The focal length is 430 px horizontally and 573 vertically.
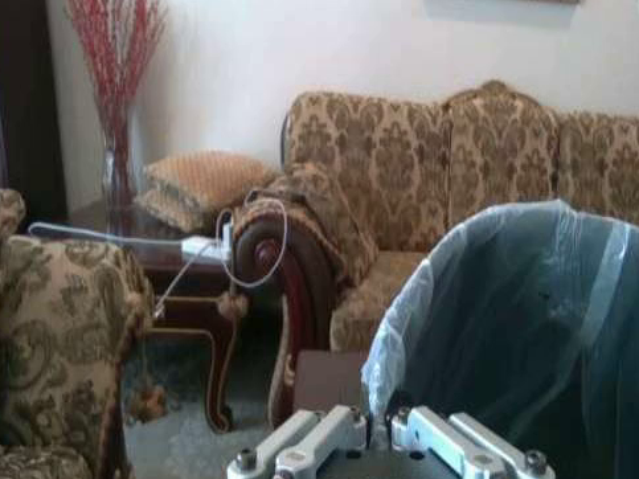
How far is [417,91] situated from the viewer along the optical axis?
2210 mm

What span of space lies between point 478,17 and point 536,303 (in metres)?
2.21

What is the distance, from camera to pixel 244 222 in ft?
4.69

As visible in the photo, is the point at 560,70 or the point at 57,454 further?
the point at 560,70

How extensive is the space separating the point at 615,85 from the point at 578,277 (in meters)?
2.49

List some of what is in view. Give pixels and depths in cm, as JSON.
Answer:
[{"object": "bag-covered wall", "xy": [585, 373], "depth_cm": 23.6}]

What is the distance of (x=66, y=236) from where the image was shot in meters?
1.68

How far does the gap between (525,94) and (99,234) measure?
6.718 ft

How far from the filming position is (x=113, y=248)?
1022mm

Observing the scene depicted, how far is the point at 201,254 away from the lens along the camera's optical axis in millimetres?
1564

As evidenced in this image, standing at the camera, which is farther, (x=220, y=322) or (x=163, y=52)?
(x=163, y=52)

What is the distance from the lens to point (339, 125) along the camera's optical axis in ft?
6.39

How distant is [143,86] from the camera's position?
88.16 inches

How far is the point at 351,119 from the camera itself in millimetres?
1950

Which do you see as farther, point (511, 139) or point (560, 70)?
point (560, 70)

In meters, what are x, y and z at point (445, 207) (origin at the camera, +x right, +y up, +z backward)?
(0.589, 0.115, -1.967)

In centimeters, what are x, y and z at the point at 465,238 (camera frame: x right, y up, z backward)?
(7.9, 0.0, -22.6)

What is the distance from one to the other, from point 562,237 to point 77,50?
2486 mm
